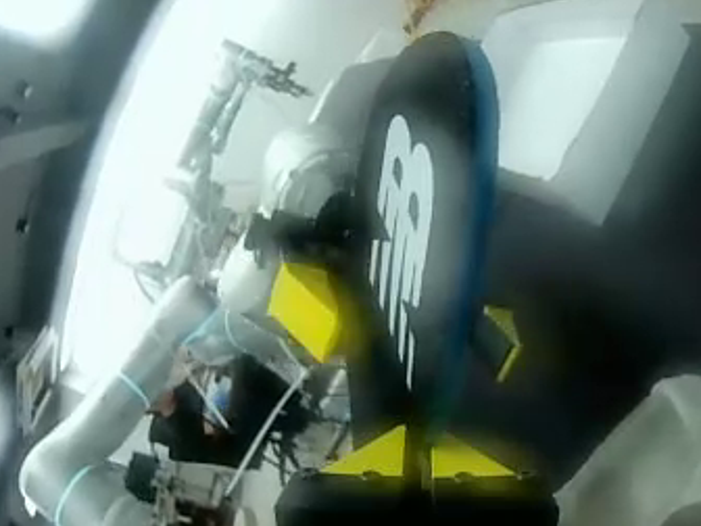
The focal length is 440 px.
Could you estimate how far pixel x=53, y=339 is from the camera? (Unit: feet)

13.9 feet

I want to know how far pixel x=180, y=412 is from pixel x=545, y=383. (Unit: feet)

8.6 feet

Estimate the camera's range to pixel x=245, y=435. (Unit: feet)

8.0 feet

What is the direct line distance between pixel x=195, y=431 and pixel x=245, y=435? (Unit: feet)

1.3 feet

hey which is further back, pixel x=318, y=385 or pixel x=195, y=431

Pixel x=195, y=431

Could you estimate how far pixel x=180, y=412 is from the camera? (Unit: feet)

8.4 feet

From the camera, how far is pixel x=545, y=383? (Unit: feet)

1.5 feet

Estimate how far pixel x=53, y=339 lies from pixel x=693, y=163 in the physical scene. (Unit: feet)

18.3 feet

